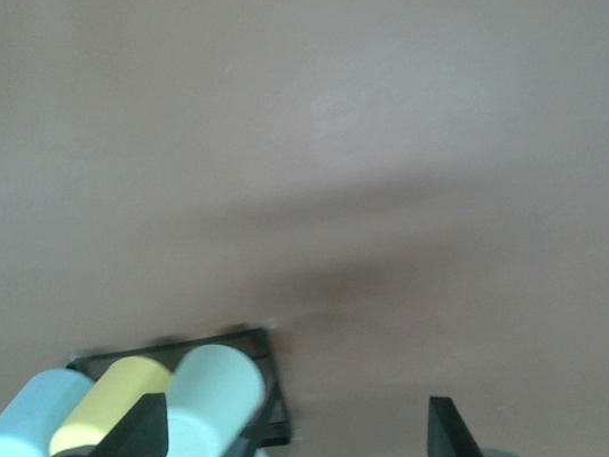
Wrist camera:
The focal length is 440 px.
farther object (the spot at (150,215) | the spot at (514,97))	the spot at (150,215)
depth excess of the spot at (150,302) over the spot at (540,209)	3.0 inches
distance from camera to the spot at (147,37)	16.7 inches
